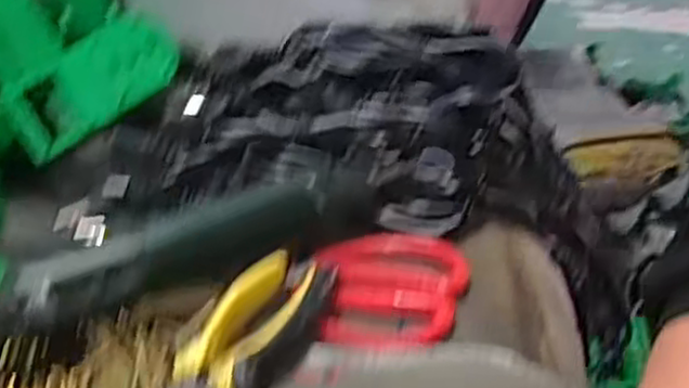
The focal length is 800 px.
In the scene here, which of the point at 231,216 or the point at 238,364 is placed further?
the point at 231,216

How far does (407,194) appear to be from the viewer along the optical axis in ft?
1.666

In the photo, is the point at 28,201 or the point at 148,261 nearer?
the point at 148,261

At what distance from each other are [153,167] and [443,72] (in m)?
0.221

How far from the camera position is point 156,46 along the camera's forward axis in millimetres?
536

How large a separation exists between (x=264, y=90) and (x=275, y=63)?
0.031 meters

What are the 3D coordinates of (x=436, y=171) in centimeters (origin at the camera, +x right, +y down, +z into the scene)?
(5.8, -1.2, 50.9)

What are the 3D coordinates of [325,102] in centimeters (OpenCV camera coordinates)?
(-1.4, -6.6, 60.0)

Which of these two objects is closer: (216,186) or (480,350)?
(480,350)

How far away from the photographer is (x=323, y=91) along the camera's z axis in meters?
0.599

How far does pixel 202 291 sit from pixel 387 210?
13.3 cm

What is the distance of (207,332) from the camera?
1.219 feet

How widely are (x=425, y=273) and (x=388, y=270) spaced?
20mm

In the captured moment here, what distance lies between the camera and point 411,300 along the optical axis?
416mm

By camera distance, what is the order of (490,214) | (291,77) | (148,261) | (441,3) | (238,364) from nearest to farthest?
(238,364)
(148,261)
(490,214)
(291,77)
(441,3)

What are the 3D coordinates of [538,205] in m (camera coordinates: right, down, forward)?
(0.127, 0.009, 0.526)

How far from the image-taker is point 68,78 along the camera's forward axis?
0.532 metres

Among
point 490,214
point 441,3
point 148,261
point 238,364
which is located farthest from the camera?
point 441,3

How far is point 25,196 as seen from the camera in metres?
0.532

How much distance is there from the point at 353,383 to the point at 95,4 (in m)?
0.396

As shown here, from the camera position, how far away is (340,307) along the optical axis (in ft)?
1.371

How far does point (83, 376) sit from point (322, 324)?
0.394 feet

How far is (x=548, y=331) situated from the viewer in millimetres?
411
